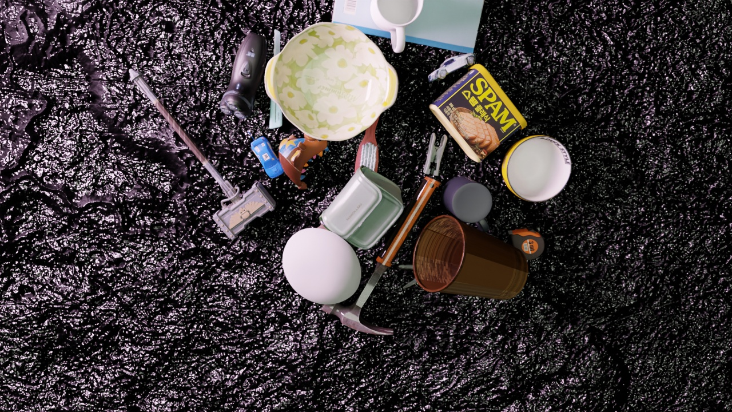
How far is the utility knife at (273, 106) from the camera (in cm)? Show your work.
Opposite edges: (280, 32), (275, 128)
Real size across the view: about 16.6 cm
Size in the image = sqrt((280 - 275)^2 + (128 - 32)^2) = 96 px
Focal length: about 520 px
Depth = focal length * real size / size in the image = 520 * 16.6 / 96 = 89.9 cm
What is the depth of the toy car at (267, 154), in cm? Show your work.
Opposite edges: (256, 138), (277, 177)
Real size across the view: about 7.5 cm
Size in the image = sqrt((277 - 256)^2 + (177 - 138)^2) = 44 px
Depth = focal length * real size / size in the image = 520 * 7.5 / 44 = 88.6 cm
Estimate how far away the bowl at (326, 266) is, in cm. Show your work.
Opposite edges: (282, 267), (360, 267)
Real size across the view: about 13.7 cm
Size in the image = 360 - 282 = 78 px
Depth = focal length * real size / size in the image = 520 * 13.7 / 78 = 91.3 cm
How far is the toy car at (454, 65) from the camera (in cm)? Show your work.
Opposite edges: (427, 77), (474, 55)
Real size across the view: about 8.9 cm
Size in the image = sqrt((474 - 427)^2 + (77 - 55)^2) = 52 px
Depth = focal length * real size / size in the image = 520 * 8.9 / 52 = 89.0 cm
